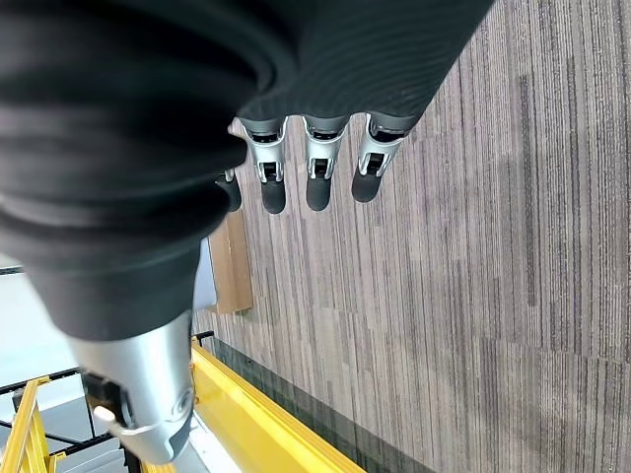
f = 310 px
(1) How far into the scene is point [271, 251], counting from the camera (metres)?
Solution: 1.019 metres
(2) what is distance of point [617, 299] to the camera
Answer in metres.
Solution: 0.382 metres
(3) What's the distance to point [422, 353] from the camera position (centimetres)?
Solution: 63.1 centimetres
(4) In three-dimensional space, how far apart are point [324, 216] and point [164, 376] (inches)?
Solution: 28.3 inches
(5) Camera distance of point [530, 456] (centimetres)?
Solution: 50.0 centimetres
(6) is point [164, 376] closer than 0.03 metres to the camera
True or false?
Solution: false
